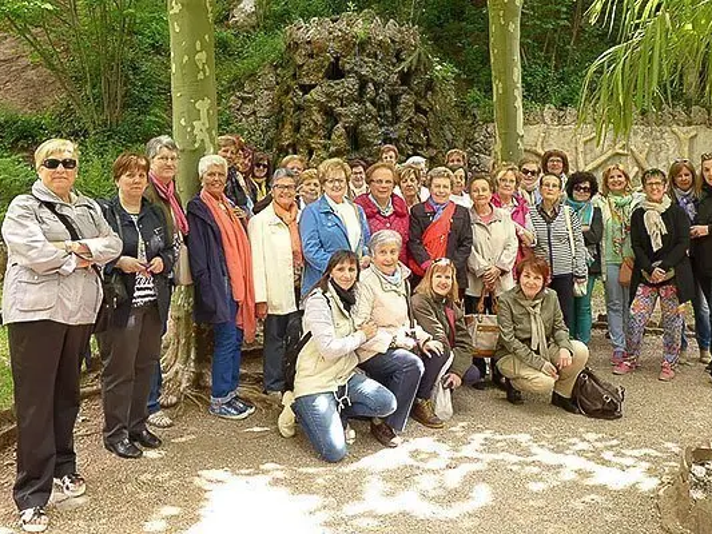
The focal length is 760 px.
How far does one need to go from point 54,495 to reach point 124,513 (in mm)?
370

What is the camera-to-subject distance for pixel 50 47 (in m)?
13.8

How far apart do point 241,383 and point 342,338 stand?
147cm

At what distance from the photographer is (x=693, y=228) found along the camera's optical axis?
5.84m

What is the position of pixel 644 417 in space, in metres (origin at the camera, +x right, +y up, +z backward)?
(1.99, -1.03, -5.22)

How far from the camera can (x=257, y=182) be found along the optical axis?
21.2 ft

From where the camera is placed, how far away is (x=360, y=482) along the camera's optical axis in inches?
162

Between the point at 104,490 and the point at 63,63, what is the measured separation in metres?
11.2

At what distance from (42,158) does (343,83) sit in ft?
24.7

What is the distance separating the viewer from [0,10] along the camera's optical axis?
36.7 feet

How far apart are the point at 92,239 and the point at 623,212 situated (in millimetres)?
4460

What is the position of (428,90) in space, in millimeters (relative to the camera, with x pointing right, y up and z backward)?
(1101, 2699, -11610)

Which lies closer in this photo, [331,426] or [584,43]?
[331,426]

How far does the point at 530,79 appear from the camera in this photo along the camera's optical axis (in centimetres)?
1462

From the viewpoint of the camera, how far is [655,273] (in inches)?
234

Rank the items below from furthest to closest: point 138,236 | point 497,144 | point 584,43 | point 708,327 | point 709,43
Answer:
point 584,43
point 497,144
point 708,327
point 138,236
point 709,43

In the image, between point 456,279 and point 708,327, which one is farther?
point 708,327

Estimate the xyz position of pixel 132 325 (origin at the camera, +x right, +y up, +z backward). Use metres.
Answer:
(-1.22, -0.32, -4.19)

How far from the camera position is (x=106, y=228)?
3.79 metres

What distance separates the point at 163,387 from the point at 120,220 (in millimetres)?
1579

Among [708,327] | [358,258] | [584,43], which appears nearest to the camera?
[358,258]

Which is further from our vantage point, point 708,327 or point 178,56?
point 708,327

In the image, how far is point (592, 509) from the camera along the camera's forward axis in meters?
3.75
